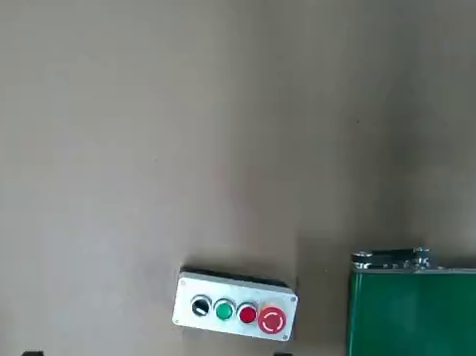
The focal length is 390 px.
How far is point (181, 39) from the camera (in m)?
0.554
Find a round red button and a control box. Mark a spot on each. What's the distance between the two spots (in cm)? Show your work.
Round red button: at (272, 320), depth ≈ 52.8 cm
Control box: at (254, 307), depth ≈ 53.9 cm
Difference in the image plane ≈ 2.7 cm
Depth difference = 53.9 - 52.8 = 1.1 cm
Total distance = √(difference in the image plane² + depth difference²) = √(2.7² + 1.1²) = 2.9 cm
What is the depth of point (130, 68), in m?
0.561
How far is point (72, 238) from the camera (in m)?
0.602
